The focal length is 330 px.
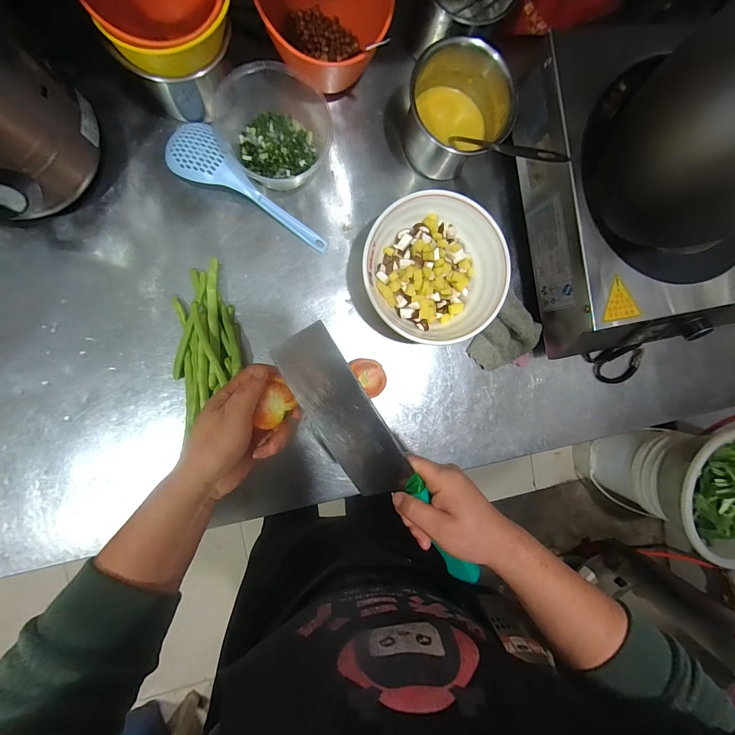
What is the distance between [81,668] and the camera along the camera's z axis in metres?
0.238

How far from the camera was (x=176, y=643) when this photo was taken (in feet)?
3.436

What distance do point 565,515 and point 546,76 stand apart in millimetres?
1552

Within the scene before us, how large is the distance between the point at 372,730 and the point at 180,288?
0.492 metres

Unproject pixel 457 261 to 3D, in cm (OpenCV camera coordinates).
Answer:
(12.6, -15.0, 47.0)

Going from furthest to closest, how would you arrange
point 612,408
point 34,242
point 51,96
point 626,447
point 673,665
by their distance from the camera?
point 626,447 → point 612,408 → point 34,242 → point 51,96 → point 673,665

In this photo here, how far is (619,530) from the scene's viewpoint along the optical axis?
1.464m

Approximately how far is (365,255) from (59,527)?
1.783 feet

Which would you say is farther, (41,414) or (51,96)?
(41,414)

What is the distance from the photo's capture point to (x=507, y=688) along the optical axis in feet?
0.722

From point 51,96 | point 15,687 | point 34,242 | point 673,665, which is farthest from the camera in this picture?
point 34,242

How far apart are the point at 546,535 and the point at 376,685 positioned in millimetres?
1492

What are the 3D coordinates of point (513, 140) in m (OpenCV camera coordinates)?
(0.217, -0.336, 0.493)

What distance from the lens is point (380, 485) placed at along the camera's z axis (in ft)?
1.166

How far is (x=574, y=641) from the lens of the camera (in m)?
0.291

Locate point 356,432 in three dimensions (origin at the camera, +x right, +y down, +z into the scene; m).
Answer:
(-0.011, 0.065, 0.331)

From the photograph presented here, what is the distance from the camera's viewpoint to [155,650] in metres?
0.291

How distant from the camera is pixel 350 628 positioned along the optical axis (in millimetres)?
276

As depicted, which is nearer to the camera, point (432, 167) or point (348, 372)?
point (348, 372)

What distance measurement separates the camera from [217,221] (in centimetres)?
46.4

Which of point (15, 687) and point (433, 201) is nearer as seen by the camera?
point (15, 687)

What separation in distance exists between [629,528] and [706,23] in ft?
6.246

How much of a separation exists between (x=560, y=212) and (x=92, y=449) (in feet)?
2.279
